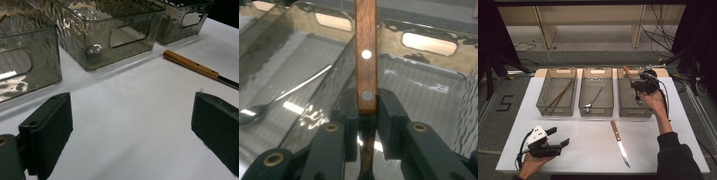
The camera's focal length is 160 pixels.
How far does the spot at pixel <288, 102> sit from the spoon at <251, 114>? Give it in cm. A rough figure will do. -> Approximately 6 cm
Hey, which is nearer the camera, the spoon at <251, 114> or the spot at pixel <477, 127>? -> The spot at pixel <477, 127>
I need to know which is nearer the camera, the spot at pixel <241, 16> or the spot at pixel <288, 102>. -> The spot at pixel <288, 102>
